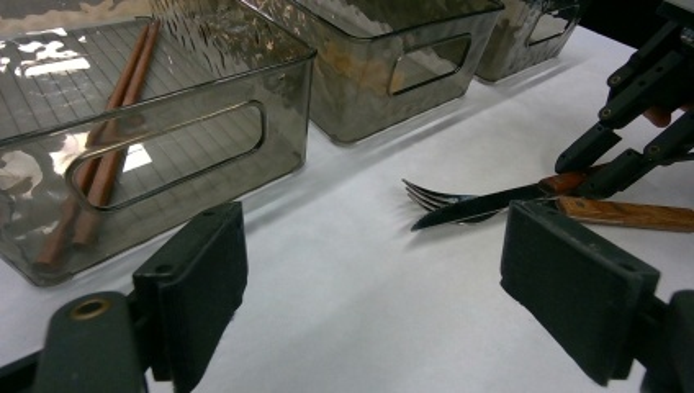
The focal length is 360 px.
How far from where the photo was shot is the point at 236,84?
15.3 cm

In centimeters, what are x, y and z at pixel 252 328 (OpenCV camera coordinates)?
(-4.1, 5.8, 15.5)

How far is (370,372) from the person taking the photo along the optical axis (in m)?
0.149

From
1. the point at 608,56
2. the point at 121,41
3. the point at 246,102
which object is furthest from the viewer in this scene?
the point at 608,56

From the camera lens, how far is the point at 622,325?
0.212 feet

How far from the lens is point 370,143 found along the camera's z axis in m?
0.255

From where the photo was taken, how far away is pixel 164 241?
0.583 ft

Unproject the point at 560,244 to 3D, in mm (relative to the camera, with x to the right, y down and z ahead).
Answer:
(47, 11, 77)

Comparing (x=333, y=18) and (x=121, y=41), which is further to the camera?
(x=333, y=18)

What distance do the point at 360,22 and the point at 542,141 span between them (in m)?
0.228

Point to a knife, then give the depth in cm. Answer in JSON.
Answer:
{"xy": [478, 205], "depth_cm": 21.0}

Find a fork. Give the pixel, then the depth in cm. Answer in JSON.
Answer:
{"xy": [434, 197], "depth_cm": 21.8}

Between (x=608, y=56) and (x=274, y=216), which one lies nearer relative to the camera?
(x=274, y=216)

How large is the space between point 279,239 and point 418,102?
15.5 cm

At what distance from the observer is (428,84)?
26.3cm

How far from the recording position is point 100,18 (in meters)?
0.320

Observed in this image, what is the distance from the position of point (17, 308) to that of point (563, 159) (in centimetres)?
31.8

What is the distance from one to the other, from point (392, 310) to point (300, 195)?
0.086 metres

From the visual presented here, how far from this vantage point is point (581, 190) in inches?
9.14
